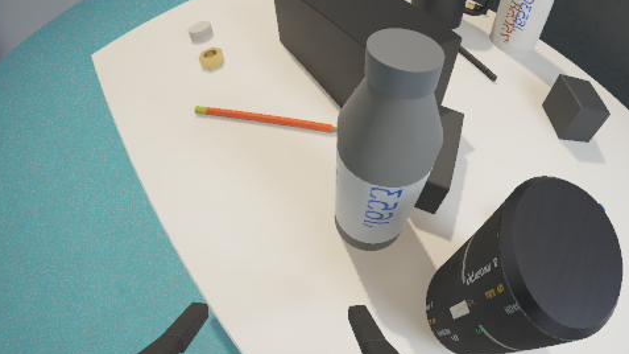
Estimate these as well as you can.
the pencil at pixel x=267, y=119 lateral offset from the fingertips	17 millimeters left
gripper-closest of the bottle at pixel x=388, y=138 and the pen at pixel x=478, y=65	the bottle
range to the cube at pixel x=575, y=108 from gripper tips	322 millimeters
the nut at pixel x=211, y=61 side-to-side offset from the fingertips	88 millimeters left
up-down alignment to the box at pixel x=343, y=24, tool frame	193 millimeters up
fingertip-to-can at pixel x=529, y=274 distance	122 millimeters
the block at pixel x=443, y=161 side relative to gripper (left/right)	right
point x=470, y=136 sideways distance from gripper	171 millimeters right
